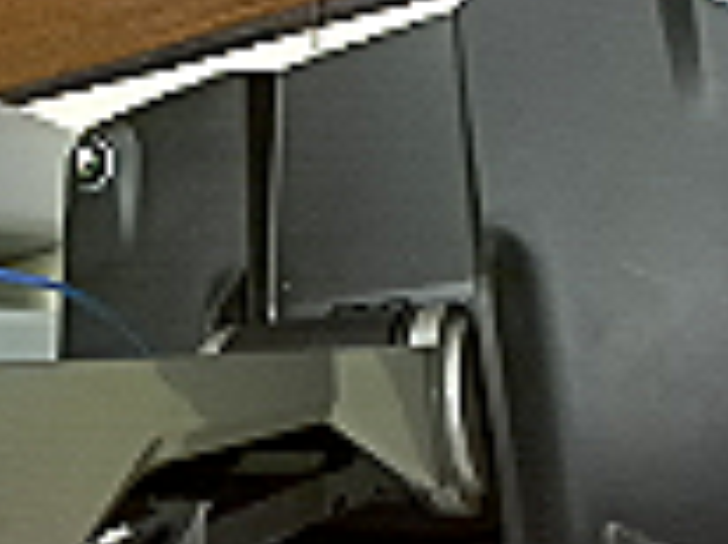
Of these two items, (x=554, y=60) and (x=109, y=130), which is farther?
(x=109, y=130)

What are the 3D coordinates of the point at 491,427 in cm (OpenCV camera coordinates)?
(7.7, 9.6, 40.2)

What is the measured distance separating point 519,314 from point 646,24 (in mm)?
216

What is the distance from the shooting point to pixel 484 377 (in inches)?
15.85

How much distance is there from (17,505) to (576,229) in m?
0.376

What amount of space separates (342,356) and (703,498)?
242mm

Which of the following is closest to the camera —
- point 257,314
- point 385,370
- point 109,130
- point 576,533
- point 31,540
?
point 31,540

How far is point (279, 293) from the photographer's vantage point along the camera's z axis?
0.558 m

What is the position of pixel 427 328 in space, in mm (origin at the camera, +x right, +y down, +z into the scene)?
(36, 33, 376)

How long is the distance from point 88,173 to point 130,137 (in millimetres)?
55

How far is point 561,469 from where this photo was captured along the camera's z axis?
1.333 ft

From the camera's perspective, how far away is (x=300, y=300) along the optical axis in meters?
0.551

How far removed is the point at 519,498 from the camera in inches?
15.78

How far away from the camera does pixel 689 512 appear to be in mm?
390

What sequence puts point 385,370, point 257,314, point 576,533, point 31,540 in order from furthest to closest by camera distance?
point 257,314 > point 576,533 > point 385,370 > point 31,540

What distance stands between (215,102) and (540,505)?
1.427 feet

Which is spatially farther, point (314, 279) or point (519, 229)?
point (314, 279)

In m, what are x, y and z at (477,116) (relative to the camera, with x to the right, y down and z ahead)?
(0.081, -0.114, 0.473)

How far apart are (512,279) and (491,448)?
0.369 feet

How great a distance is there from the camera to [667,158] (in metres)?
0.432

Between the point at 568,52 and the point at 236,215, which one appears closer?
the point at 568,52

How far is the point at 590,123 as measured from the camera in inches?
17.68

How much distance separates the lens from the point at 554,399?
416mm
